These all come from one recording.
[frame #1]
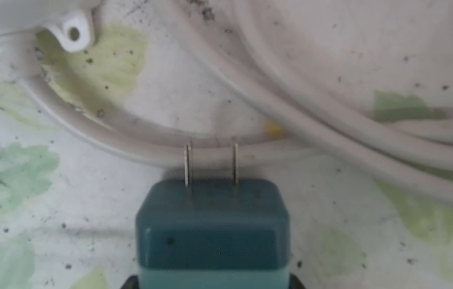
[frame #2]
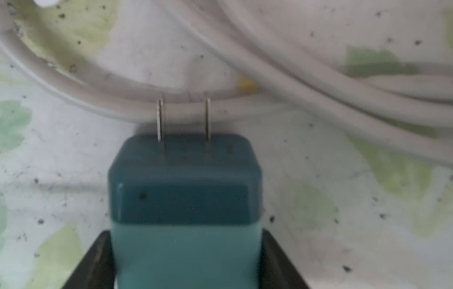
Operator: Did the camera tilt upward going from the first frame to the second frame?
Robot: No
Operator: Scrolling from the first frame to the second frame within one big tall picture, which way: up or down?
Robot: Down
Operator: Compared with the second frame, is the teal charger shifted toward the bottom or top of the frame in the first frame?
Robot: Bottom
